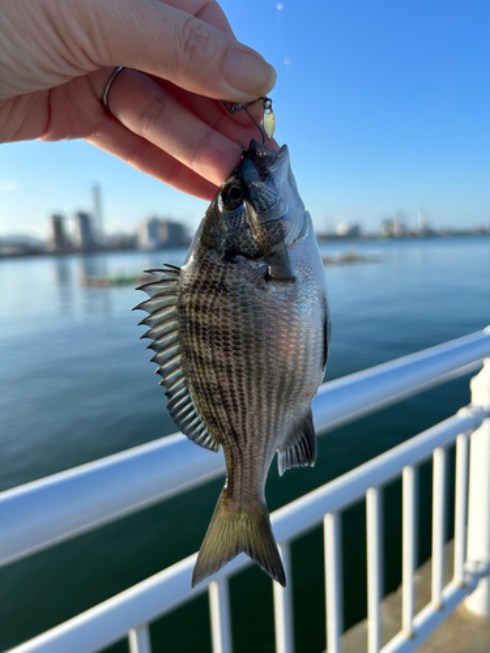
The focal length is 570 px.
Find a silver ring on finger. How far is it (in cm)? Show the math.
Pixel: (109, 88)
Edge pixels: (103, 107), (119, 65)
Apparent span = √((119 - 103)² + (107 - 65)²) = 45 px
True span ≈ 2.0 cm
Depth = focal length · true span / apparent span = 570 · 2.0 / 45 = 25.3 cm
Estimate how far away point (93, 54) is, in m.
0.20
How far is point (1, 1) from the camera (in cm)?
18.5
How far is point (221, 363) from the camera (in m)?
0.17
